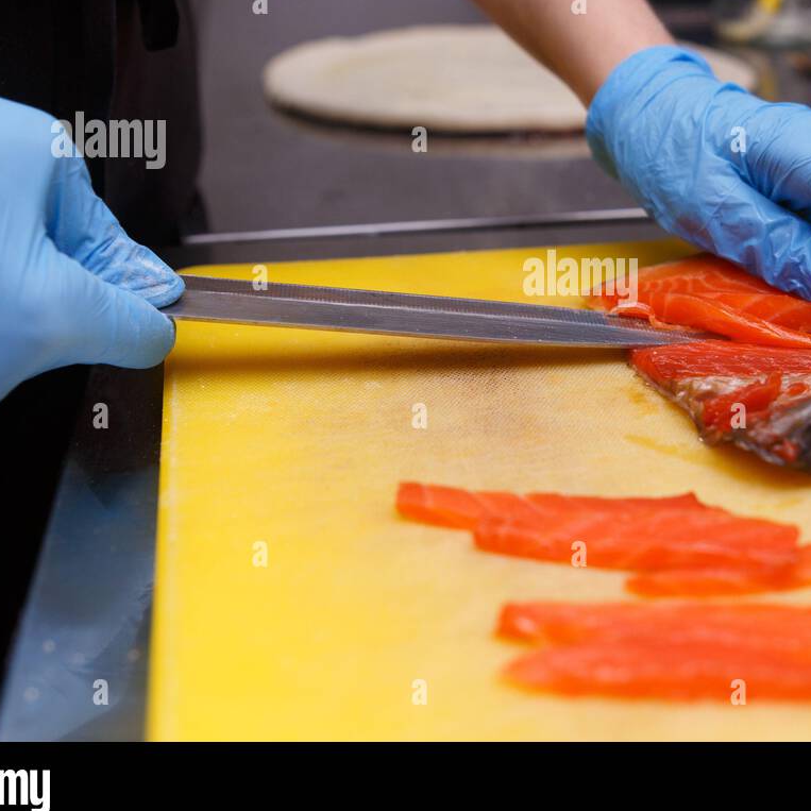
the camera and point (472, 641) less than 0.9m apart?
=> yes
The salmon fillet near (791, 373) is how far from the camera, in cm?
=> 69.3cm
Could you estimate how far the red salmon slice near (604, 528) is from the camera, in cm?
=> 60.3cm
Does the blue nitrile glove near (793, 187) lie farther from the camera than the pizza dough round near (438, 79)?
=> no
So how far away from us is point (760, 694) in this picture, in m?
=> 0.552m
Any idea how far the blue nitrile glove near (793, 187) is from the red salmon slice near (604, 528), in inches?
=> 7.6in
